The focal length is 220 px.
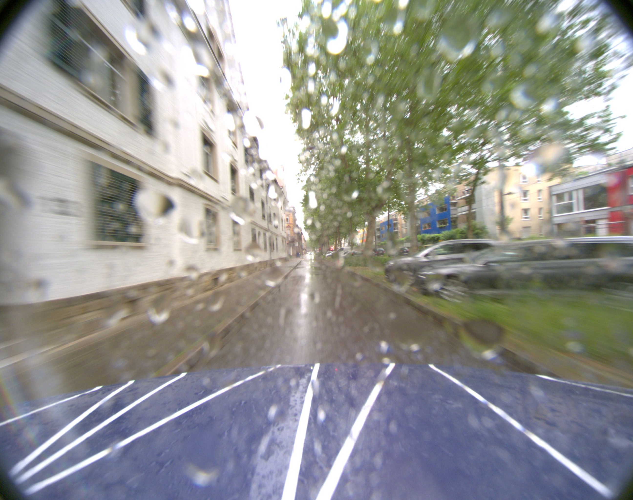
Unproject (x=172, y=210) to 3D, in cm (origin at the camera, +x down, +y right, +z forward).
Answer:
(-129, -442, 675)

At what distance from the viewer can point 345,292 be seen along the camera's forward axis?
827cm

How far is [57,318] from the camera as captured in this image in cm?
357

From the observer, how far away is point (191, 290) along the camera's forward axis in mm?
7254

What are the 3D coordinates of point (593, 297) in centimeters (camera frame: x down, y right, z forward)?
(81, 501, 404)

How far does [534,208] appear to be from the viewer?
33705 millimetres

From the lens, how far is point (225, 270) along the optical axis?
10348 mm

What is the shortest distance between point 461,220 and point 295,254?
35.2m

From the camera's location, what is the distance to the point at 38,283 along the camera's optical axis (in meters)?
3.43

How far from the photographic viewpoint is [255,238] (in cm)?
1675

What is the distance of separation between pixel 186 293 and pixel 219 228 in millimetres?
3667

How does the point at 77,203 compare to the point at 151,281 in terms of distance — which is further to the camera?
the point at 151,281

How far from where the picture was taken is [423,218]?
51134 mm

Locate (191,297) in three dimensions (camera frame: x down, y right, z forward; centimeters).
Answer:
(146, -411, 726)

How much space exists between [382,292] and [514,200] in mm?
38814

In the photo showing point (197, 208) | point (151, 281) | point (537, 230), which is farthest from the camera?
point (537, 230)

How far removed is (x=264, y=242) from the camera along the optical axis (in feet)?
65.3

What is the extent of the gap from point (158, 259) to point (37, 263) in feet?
8.85

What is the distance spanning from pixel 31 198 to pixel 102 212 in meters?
1.09

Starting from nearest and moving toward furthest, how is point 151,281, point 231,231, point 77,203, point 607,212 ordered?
1. point 77,203
2. point 151,281
3. point 231,231
4. point 607,212

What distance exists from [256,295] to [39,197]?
5.80m

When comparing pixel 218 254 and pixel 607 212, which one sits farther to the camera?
pixel 607 212

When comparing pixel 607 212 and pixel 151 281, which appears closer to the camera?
pixel 151 281
